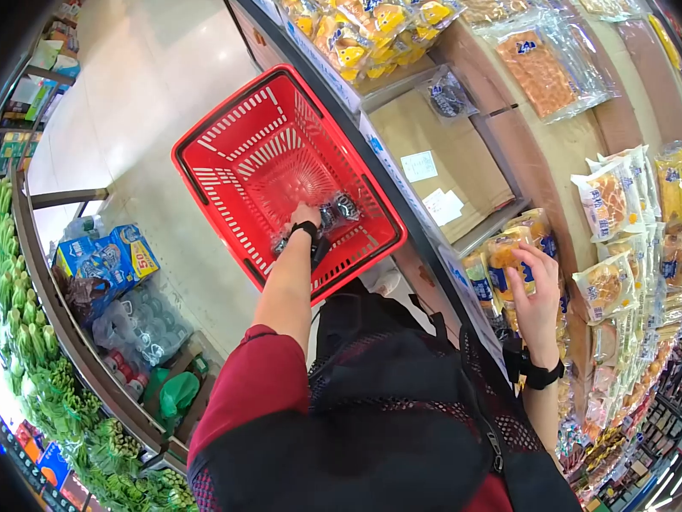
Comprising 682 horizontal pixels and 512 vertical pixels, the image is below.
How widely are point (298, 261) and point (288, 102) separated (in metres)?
0.418

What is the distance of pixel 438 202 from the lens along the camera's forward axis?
1.503ft

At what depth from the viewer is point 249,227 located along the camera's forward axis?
2.015 feet

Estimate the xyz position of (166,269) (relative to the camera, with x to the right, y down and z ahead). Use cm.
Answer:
(-101.5, 6.6, 127.8)

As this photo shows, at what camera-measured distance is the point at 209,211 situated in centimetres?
49.5

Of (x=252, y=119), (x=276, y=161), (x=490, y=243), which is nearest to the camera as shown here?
(x=490, y=243)

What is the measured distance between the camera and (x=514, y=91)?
25.5 cm

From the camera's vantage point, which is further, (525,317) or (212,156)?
(212,156)

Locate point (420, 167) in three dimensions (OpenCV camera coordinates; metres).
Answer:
(0.145, -0.168, 0.457)

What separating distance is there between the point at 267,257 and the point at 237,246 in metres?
0.103

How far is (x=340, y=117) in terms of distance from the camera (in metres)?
0.474

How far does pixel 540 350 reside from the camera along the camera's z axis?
24.1cm

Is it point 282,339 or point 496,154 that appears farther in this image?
point 496,154

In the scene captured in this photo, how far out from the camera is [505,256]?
36.8cm

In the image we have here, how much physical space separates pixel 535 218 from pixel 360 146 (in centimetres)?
35.8

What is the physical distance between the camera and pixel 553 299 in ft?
0.770

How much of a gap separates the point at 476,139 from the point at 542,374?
1.409 ft

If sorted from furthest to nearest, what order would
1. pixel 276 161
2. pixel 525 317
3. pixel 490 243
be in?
pixel 276 161, pixel 490 243, pixel 525 317

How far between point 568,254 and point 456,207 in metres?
0.239

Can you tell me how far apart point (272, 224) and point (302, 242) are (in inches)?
12.09

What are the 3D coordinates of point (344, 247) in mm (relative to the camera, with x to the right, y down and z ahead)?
(9, -22, 684)

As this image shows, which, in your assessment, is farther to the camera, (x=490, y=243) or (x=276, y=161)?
(x=276, y=161)

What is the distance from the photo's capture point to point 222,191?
1.912ft
